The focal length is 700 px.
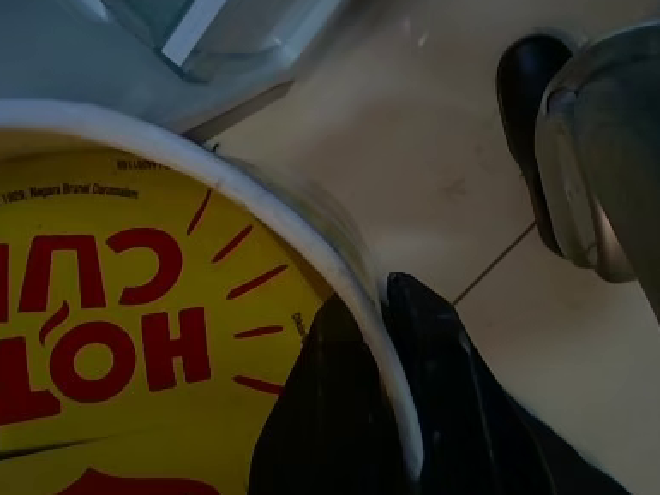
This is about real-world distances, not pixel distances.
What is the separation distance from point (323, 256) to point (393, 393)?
0.054 ft

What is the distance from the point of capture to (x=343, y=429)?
73mm

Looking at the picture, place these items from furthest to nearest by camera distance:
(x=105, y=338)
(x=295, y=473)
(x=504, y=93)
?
(x=504, y=93) > (x=105, y=338) > (x=295, y=473)

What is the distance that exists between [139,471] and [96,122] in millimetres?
59

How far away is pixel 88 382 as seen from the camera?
0.107 metres

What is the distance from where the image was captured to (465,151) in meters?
0.612

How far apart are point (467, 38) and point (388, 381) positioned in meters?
0.546

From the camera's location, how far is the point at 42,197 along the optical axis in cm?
9.7

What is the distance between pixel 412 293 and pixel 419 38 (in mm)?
524

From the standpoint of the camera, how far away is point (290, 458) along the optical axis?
0.072 metres

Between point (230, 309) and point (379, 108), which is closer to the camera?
point (230, 309)

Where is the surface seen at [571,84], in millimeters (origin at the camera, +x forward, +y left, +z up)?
(462, -160, 108)

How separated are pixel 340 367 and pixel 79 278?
0.046m

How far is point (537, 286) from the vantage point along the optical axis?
0.650m

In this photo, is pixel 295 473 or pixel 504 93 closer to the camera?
pixel 295 473

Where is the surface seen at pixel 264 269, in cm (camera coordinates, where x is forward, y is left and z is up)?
(10.5, 1.0, -0.3)

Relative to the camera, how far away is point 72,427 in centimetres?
10.8

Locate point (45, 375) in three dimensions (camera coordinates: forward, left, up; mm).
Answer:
(106, 42, -19)

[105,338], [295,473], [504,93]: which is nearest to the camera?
[295,473]

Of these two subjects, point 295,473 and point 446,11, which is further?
point 446,11

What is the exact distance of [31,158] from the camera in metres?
0.092

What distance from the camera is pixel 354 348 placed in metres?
0.080

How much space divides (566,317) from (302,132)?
0.972 feet
